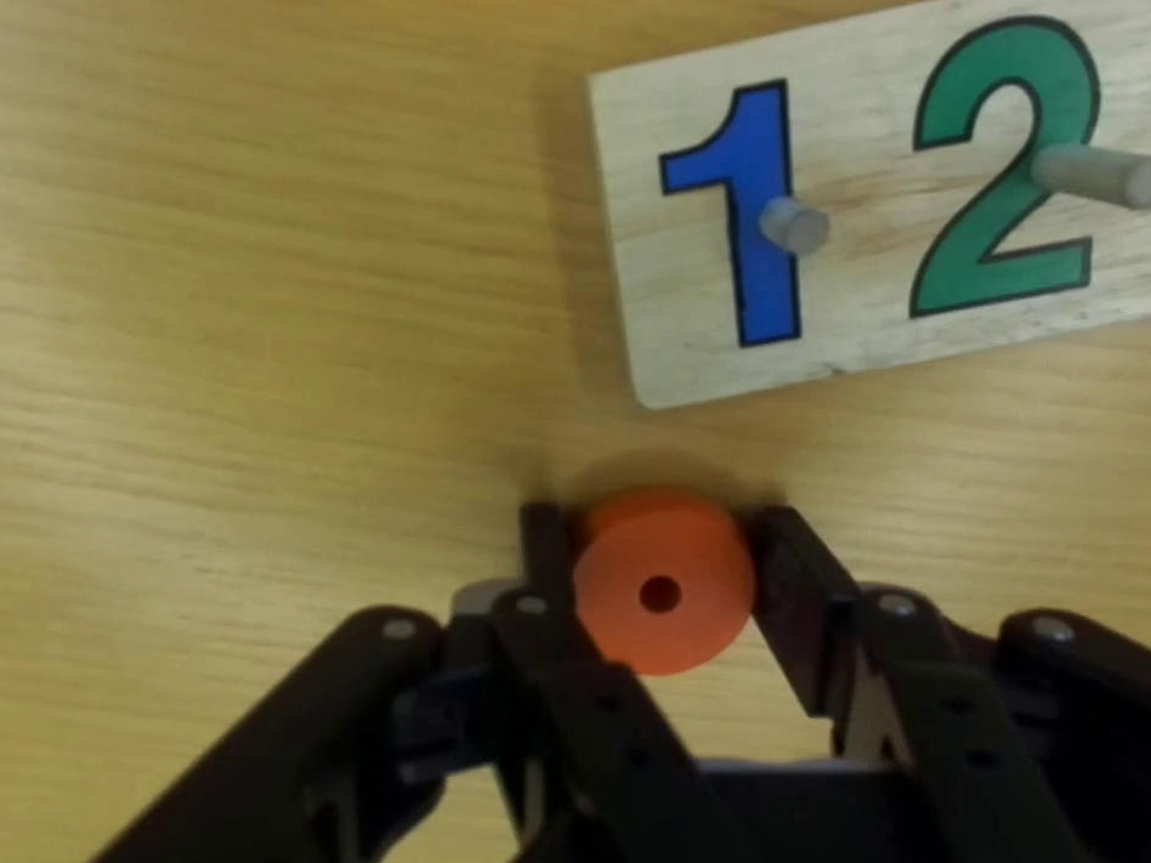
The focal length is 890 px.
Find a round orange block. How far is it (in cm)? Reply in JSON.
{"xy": [661, 572], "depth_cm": 15.7}
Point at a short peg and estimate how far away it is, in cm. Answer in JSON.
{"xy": [1098, 174], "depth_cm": 12.2}
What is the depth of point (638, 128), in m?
0.133
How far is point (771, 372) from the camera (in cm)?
14.8
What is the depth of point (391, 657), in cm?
11.2
